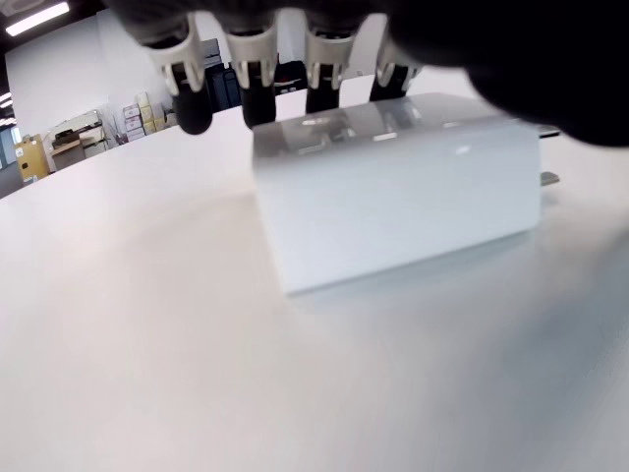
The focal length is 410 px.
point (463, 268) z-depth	11.0 cm
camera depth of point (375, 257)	11.3 cm
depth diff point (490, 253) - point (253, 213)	-6.0 cm
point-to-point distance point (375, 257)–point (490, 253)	3.6 cm
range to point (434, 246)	11.4 cm
